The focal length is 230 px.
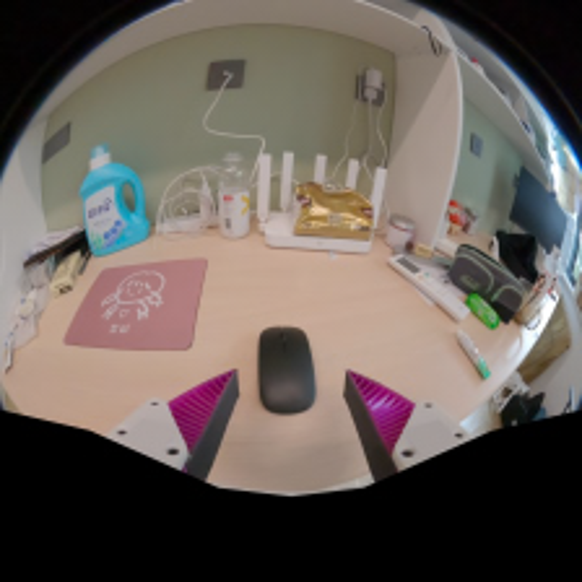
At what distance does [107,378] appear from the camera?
198 millimetres

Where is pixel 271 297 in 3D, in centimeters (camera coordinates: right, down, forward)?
(-3.0, 1.1, 34.0)

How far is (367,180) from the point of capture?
22.73 inches

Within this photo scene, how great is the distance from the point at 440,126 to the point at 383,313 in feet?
1.473

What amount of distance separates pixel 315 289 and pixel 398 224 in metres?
0.272

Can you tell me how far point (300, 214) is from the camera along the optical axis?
1.365ft

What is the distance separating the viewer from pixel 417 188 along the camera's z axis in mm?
460

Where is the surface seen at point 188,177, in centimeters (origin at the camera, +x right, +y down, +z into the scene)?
(-26.0, -28.4, 48.1)

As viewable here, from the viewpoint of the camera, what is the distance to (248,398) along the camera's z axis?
0.215 m

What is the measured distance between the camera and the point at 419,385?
229mm

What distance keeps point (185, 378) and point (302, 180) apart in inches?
20.89

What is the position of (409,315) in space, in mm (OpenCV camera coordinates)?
(187, 40, 325)

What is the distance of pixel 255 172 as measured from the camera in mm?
512

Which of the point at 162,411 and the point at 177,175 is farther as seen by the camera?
the point at 177,175

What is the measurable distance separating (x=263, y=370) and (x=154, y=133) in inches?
22.95

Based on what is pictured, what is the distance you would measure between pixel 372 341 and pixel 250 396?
0.170 meters

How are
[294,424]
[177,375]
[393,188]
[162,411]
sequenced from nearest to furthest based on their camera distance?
[162,411] < [294,424] < [177,375] < [393,188]

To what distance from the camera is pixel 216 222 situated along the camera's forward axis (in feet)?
1.650

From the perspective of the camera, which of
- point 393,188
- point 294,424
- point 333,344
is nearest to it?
point 294,424

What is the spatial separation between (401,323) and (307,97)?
0.550 metres

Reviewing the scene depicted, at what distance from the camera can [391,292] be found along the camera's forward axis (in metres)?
0.368

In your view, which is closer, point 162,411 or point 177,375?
point 162,411

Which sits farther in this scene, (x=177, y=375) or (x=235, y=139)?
(x=235, y=139)
